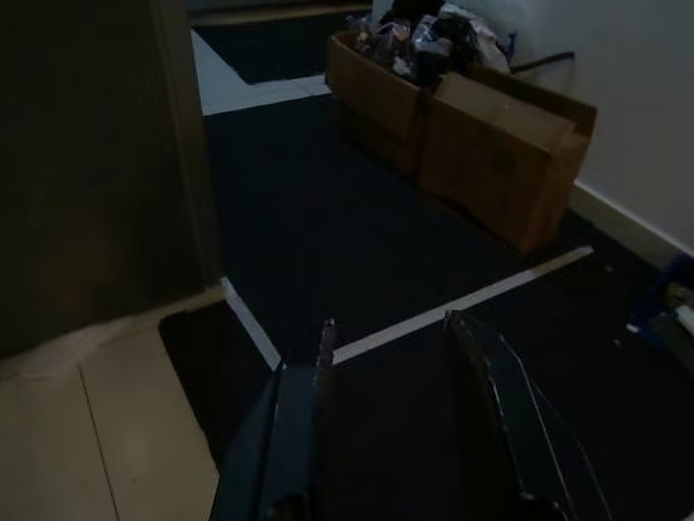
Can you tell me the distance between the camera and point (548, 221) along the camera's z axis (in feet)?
4.242

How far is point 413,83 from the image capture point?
1.423 metres

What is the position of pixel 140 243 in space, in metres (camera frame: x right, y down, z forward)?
(-0.399, -0.033, 1.005)

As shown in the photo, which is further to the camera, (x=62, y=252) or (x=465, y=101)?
(x=465, y=101)

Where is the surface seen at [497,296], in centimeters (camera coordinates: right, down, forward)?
(35.0, 8.4, 120.3)

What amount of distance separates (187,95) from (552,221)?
0.909 metres

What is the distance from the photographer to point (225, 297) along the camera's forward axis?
1.153 m

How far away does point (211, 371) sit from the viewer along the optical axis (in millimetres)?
1003

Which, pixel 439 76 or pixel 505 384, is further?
pixel 439 76

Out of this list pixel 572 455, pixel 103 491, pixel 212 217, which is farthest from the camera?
pixel 212 217

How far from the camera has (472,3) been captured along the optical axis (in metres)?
1.380

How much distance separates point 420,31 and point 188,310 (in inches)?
37.45

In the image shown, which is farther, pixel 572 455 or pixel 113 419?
pixel 113 419

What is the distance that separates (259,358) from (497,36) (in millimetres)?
1060

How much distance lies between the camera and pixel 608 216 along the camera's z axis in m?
1.406

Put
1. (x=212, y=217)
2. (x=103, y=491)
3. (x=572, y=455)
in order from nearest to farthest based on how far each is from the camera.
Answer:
(x=572, y=455)
(x=103, y=491)
(x=212, y=217)

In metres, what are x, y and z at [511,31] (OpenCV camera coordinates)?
(0.450, -0.627, 1.417)

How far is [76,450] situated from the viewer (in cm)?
87.4

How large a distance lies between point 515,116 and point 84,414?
1.090 m

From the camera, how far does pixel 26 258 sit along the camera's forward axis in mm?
907

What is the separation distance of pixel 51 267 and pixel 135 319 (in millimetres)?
207

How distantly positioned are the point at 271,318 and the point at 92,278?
0.360m

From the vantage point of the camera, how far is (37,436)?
0.888 m
